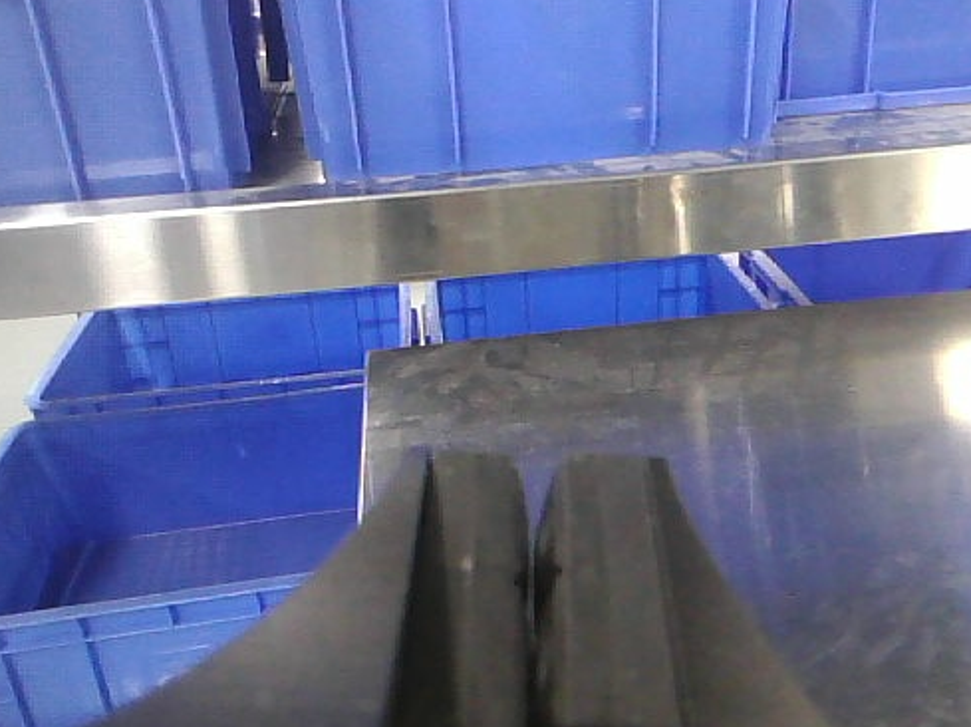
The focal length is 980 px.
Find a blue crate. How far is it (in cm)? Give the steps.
Location: (465, 36)
Edges: (289, 40), (784, 9)
Size in the image = sqrt((784 - 289)^2 + (40 - 9)^2) = 496 px
True size: about 32.5 cm
Depth = focal length * true size / size in the image = 980 * 32.5 / 496 = 64.2 cm
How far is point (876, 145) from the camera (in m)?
0.64
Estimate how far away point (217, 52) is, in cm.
62.2
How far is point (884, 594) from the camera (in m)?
0.41
